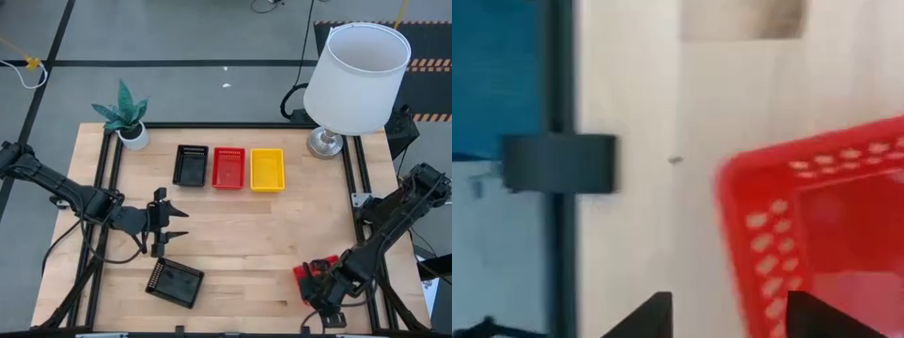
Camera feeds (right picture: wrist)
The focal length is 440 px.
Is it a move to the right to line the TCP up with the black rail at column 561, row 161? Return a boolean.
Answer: false
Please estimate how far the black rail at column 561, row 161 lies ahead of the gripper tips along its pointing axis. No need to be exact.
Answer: around 9 cm
